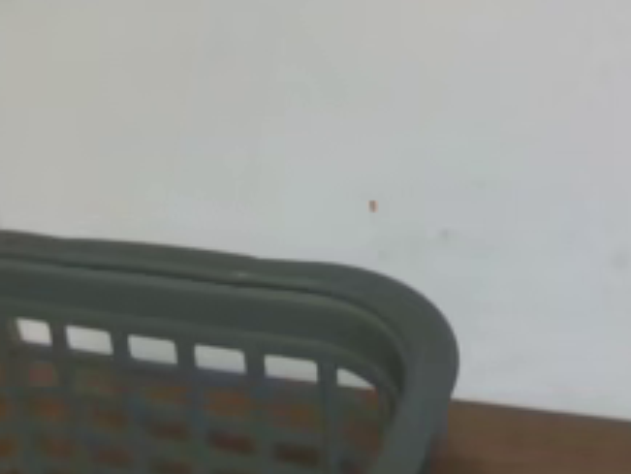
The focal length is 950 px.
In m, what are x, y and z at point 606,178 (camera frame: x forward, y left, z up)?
(0.628, -0.192, 0.039)

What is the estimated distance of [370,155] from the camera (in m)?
0.669

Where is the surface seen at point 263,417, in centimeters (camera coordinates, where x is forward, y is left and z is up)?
(42.0, 2.3, -7.8)

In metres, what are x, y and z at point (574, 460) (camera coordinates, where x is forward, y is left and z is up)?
(0.679, -0.181, -0.156)

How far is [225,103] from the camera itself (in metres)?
0.681

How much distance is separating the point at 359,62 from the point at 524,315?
22.1cm

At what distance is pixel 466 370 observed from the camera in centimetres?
73.3

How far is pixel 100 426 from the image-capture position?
475mm

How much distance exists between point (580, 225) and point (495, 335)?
0.366ft

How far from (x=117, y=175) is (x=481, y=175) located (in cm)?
28.1

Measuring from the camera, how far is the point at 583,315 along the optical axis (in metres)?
0.682

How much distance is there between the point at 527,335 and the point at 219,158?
262mm

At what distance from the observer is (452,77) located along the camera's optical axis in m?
0.625

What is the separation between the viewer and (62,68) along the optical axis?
0.703 m

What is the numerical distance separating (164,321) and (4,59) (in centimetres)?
38.5

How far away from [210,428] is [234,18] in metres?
0.320

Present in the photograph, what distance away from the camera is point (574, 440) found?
69.6 cm

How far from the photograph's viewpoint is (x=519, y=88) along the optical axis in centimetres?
61.6
